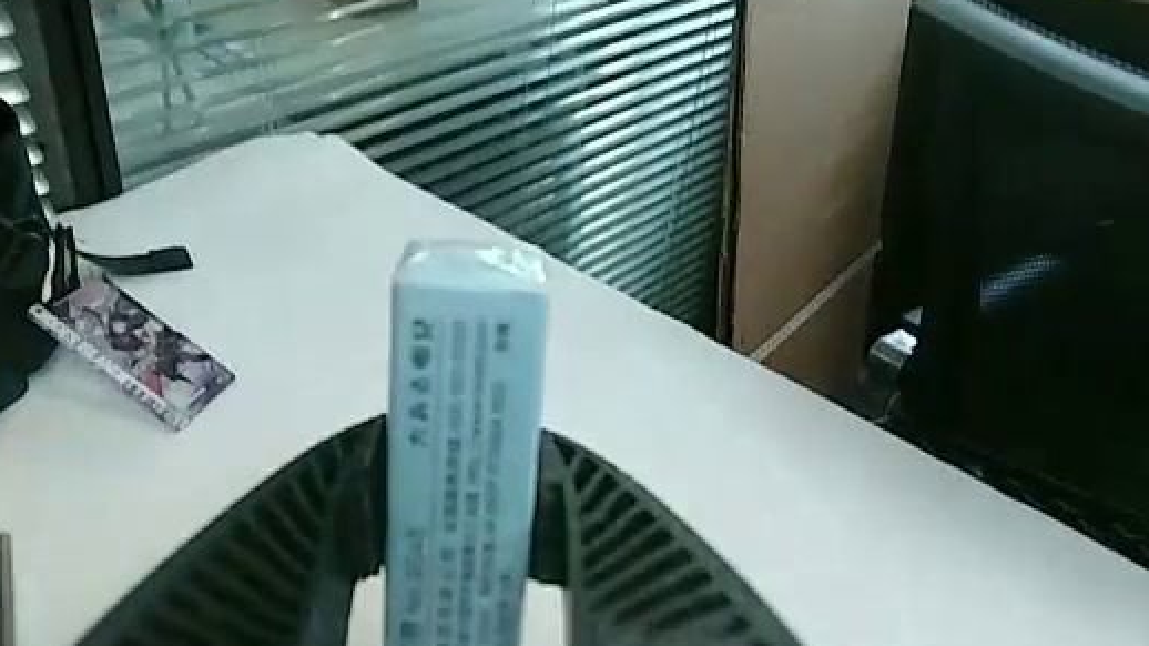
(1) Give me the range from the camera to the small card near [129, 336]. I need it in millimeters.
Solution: 571
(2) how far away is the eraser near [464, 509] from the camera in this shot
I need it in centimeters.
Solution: 12.1
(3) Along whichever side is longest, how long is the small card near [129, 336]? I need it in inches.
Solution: 4.2
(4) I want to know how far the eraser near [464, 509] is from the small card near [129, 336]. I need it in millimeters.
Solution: 495
